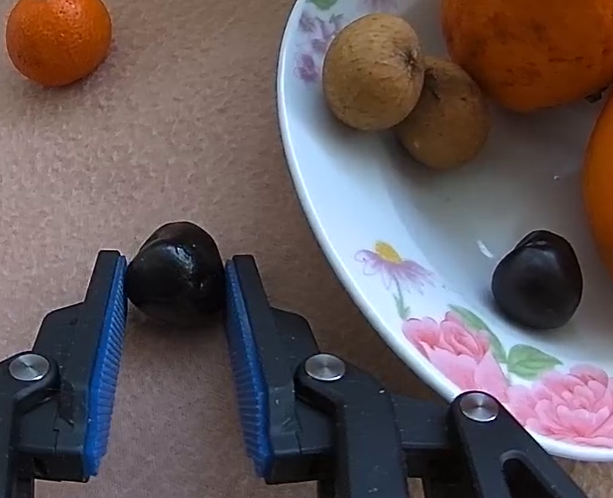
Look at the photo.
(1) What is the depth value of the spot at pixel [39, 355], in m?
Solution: 0.078 m
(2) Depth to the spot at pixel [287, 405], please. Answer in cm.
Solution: 8.1 cm
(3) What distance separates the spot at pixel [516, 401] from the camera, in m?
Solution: 0.096 m
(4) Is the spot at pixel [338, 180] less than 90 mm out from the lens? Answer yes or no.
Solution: no
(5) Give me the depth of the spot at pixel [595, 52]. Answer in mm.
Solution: 105 mm
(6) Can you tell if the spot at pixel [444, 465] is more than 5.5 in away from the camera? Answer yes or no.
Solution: no
